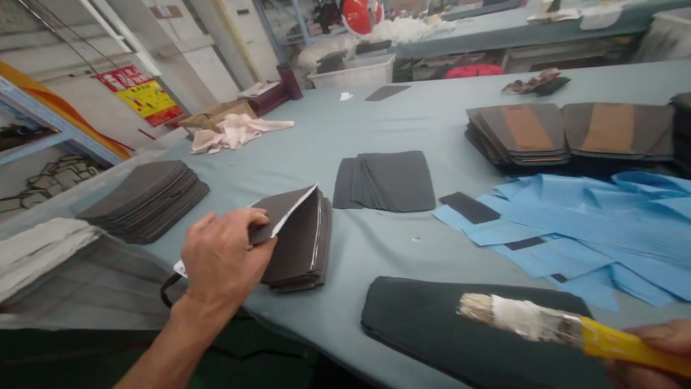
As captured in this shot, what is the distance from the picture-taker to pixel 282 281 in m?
0.309

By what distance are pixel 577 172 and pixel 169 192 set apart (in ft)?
2.542

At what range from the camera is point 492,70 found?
66.16 inches

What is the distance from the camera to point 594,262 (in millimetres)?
292

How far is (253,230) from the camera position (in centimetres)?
29.0

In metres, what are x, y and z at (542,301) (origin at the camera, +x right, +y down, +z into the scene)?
(0.215, 0.156, 0.259)

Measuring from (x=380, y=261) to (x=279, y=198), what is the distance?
217 mm

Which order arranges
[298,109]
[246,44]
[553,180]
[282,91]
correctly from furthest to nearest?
[246,44], [282,91], [298,109], [553,180]

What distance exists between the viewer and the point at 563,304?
25.4 cm

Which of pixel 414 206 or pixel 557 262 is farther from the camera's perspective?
pixel 414 206

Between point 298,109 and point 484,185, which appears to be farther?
point 298,109

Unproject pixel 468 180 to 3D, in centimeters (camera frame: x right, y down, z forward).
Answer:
(24.0, -3.7, 45.5)

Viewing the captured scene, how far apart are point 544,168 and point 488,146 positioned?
0.367 feet

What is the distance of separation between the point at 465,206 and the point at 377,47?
8.029ft

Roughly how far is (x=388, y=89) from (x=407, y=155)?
0.669 m

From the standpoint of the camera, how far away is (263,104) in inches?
40.02

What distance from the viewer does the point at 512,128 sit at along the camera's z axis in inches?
17.63

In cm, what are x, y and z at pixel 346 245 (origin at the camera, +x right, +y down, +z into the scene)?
(0.0, 11.2, 37.8)

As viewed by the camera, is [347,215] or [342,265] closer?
[342,265]

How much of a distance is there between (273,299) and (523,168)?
0.482m

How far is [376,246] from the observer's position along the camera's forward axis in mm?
365

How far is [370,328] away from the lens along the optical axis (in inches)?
10.35

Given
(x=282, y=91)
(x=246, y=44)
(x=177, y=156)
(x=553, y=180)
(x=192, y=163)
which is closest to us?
(x=553, y=180)
